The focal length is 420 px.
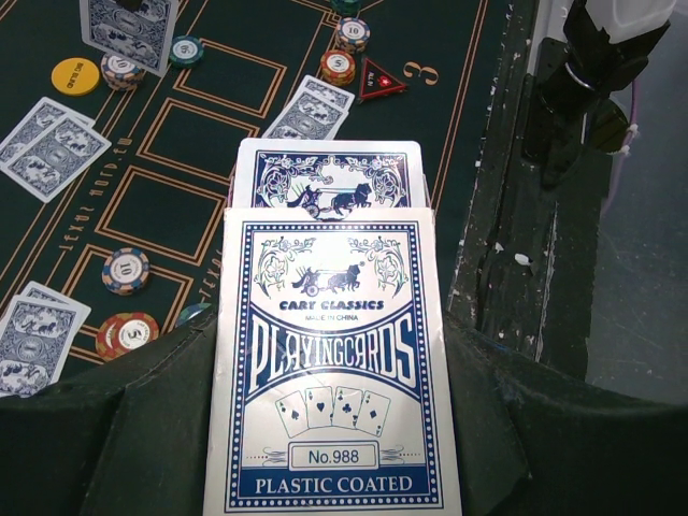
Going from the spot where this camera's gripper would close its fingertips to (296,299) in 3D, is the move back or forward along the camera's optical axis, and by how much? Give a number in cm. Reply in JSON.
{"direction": "back", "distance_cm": 2.7}

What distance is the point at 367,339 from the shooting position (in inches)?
4.21

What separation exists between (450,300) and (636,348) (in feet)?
0.707

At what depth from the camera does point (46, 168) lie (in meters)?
0.419

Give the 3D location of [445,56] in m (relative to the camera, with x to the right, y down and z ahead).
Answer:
(0.141, -0.263, 0.537)

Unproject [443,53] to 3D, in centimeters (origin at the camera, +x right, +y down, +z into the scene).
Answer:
(13.8, -26.8, 53.8)

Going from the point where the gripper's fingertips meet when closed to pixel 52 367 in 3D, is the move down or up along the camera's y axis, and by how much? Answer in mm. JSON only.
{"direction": "down", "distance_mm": 74}

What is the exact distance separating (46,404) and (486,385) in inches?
2.96

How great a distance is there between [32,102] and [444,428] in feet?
1.812

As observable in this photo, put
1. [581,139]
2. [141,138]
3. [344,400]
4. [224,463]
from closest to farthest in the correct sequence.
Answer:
1. [224,463]
2. [344,400]
3. [141,138]
4. [581,139]

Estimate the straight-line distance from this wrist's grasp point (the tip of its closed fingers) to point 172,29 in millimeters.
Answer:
279

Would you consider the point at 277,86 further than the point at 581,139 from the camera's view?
No

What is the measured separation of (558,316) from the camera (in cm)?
44.8

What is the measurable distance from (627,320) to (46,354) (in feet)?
1.916

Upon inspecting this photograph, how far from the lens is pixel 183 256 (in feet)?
1.346

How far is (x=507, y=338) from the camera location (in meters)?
0.436

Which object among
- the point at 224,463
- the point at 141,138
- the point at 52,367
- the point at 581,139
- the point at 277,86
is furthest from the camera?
the point at 581,139

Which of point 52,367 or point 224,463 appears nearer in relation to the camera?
point 224,463

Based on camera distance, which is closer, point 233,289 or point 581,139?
point 233,289

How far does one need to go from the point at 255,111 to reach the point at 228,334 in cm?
40.7

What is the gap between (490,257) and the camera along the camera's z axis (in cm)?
46.3

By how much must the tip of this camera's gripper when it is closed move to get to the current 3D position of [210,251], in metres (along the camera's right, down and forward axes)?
(-0.122, -0.028, 0.267)

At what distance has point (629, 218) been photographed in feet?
1.649

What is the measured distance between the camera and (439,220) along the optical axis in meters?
0.462

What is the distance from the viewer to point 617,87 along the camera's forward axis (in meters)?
0.454

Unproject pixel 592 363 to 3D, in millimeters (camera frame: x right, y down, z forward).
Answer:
(270, 108, 437)

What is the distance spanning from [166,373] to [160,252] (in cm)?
35.3
